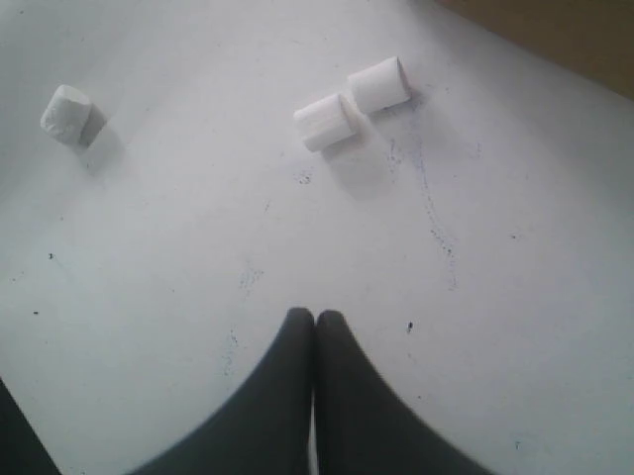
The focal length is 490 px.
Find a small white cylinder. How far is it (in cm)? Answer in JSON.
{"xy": [379, 86], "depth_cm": 24.0}
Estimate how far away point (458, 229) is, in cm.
24.4
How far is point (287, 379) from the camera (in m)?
0.084
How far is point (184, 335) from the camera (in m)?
0.278
